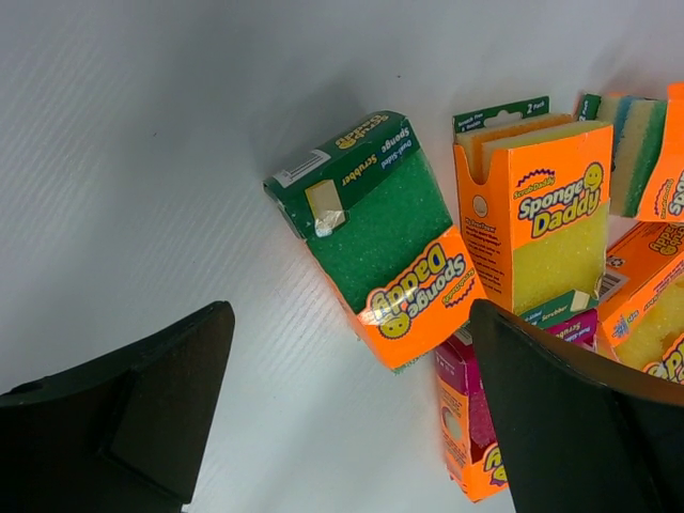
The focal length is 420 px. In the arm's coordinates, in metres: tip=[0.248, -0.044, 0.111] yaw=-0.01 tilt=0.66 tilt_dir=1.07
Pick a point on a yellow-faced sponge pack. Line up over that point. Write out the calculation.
Yellow-faced sponge pack: at (532, 173)
Going straight down, the gripper lands at: (310, 264)
Offset right in the picture ≈ 0.118 m
Offset up in the picture ≈ 0.039 m
Picture right, in the arm's axes = (cos(yaw), sin(yaw)) = (cos(-0.01), sin(-0.01)) = (1.000, -0.010)
Picture up, in the arm's axes = (-sin(yaw), cos(yaw)) = (0.010, 1.000)
Move = offset right × picture right + offset up × picture up = 0.118 × (1.000, -0.010) + 0.039 × (0.010, 1.000) = (0.118, 0.038) m
Goal = tip + move = (0.248, -0.044) + (0.118, 0.038) = (0.366, -0.006) m
Distance to move = √(0.118² + 0.038²) = 0.124 m
Lined up before moving (within 0.02 m)? 0.124 ≥ 0.02, so no
